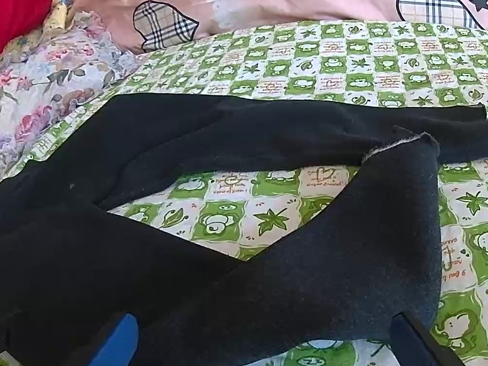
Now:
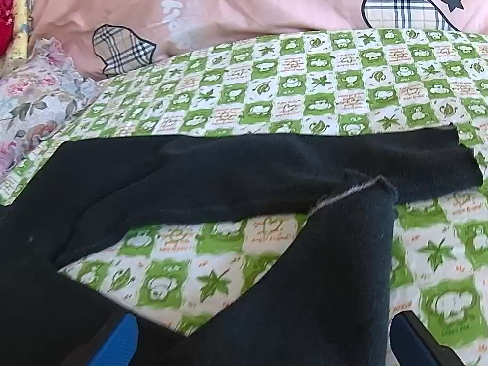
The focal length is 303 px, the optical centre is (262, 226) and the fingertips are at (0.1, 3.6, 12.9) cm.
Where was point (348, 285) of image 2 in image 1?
[404, 214]
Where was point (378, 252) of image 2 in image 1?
[429, 189]
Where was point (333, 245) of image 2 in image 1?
[387, 183]
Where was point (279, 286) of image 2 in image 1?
[339, 217]
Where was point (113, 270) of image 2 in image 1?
[164, 211]
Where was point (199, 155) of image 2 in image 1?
[253, 112]
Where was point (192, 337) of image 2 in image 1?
[250, 263]
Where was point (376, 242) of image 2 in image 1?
[426, 181]
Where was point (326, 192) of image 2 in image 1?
[376, 145]
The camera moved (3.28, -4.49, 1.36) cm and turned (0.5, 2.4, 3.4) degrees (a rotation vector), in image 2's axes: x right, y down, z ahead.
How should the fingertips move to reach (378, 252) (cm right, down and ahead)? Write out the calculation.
Same point in image 1: (429, 189)
Lens distortion: too large to triangulate
Depth by eye ≈ 17.2 cm
Right of the camera ≈ 7.0 cm
Down from the camera ≈ 1.6 cm
From the fingertips = (right, down, depth) − fingertips = (7.0, 1.6, 17.2) − (0.1, 3.6, 12.9) = (6.9, -2.0, 4.3) cm
Is that point where the fingertips would close? no
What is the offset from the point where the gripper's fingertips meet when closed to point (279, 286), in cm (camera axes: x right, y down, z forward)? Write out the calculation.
Same point in image 1: (339, 217)
Lens distortion: small
With the camera's turn undone = (339, 217) rotated by (-0.5, -2.4, -3.4) degrees = (325, 216)
Disparity in y = 216 − 286 = -70 px
Pixels from centre = 216 − 226 = -10 px
Depth = (focal length × move down − pixels from centre × move ahead) ÷ disparity = (303 × (-4.49) − (-10) × 1.36) ÷ (-70) = (-1360.47 − (-13.6)) ÷ (-70) = -1346.87 ÷ (-70) = 19.2 cm
Right of the camera = (x − centre x) × depth ÷ focal length = (279 − 262) × 19.2 ÷ 303 = 1.1 cm
Down from the camera = (y − centre y) × depth ÷ focal length = (286 − 226) × 19.2 ÷ 303 = 3.8 cm
From the fingertips = (right, down, depth) − fingertips = (1.1, 3.8, 19.2) − (0.1, 3.6, 12.9) = (1.0, 0.2, 6.3) cm
Is that point where the fingertips would close? no
